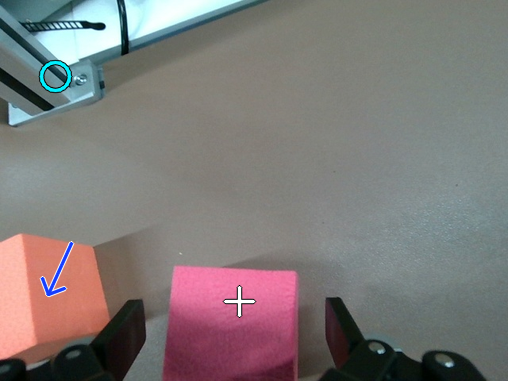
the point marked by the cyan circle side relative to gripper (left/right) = left
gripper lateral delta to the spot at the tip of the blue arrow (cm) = 10.7 left
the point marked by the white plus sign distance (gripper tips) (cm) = 2.4
